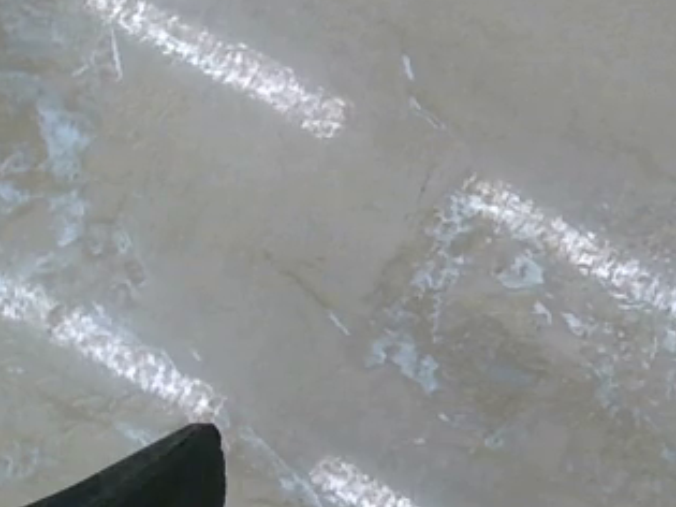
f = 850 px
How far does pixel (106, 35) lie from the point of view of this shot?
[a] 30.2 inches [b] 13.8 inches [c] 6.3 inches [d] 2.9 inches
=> b
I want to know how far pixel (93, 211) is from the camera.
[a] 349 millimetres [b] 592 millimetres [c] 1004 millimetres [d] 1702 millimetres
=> a
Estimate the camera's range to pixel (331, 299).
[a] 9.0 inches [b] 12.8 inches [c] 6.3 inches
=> b
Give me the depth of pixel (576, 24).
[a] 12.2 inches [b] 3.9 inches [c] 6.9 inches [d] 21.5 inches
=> a
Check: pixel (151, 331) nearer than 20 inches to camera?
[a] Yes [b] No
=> a
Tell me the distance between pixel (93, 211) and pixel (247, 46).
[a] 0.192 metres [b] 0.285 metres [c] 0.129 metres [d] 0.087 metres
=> d
